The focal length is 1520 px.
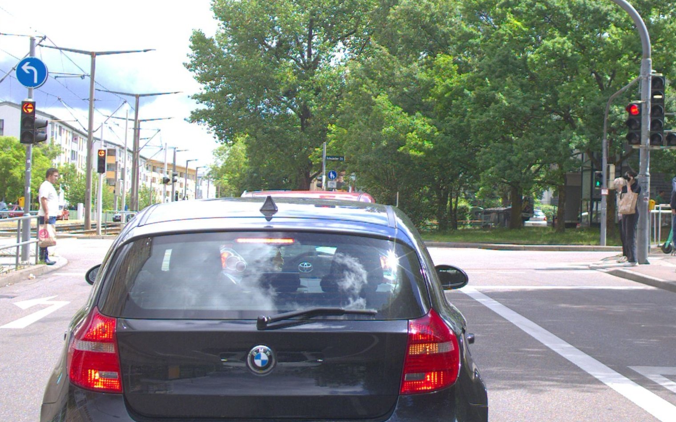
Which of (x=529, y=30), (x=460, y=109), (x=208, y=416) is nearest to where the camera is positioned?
(x=208, y=416)

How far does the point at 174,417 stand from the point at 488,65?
60.8 metres

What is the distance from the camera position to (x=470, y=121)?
6354cm

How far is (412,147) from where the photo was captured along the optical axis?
66.7 m

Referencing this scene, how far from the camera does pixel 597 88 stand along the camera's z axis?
5619cm

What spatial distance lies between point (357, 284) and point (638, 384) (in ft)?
18.6

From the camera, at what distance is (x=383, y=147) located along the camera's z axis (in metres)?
70.8

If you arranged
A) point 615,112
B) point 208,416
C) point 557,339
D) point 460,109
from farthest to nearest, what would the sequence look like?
point 460,109 → point 615,112 → point 557,339 → point 208,416

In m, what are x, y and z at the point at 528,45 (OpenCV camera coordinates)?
(7.47, -6.43, 59.57)

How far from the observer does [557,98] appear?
190 feet

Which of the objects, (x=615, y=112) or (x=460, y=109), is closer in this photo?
(x=615, y=112)

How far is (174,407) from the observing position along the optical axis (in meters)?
5.36

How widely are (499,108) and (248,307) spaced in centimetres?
5686

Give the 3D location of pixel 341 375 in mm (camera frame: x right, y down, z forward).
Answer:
(13, 575, 5367)

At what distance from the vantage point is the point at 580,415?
1011 cm

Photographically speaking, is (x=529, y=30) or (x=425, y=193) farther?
(x=425, y=193)

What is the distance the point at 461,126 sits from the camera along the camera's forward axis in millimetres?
64331

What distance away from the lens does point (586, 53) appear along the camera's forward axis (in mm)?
56609

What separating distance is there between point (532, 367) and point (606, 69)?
46923mm

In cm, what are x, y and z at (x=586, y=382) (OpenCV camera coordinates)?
(194, 133, 1185)

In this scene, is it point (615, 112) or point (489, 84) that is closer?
point (615, 112)

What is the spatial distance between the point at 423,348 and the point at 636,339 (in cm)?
1033

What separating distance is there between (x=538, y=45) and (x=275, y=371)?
55.4 meters
